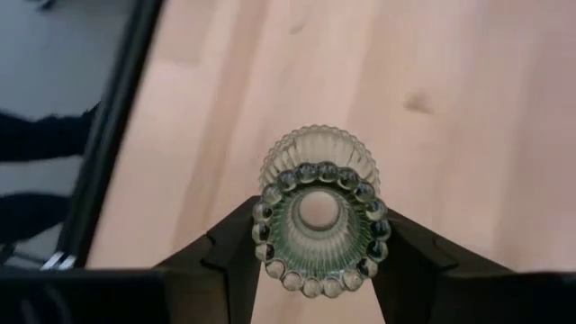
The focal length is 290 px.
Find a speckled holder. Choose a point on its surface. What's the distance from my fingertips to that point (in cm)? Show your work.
Where the fingertips would meet: at (315, 211), depth ≈ 10.9 cm
Speckled holder: at (320, 229), depth ≈ 8.6 cm
Ahead = object depth − fingertip depth = 8.6 − 10.9 = -2.3 cm
Right of the fingertips ≈ -0.1 cm
Down from the fingertips ≈ 0.1 cm
Distance = √(ahead² + right² + down²) = √((-2.3)² + (-0.1)² + 0.1²) = 2.3 cm
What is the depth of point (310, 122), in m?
0.251
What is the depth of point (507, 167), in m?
0.243
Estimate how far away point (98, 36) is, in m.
0.264
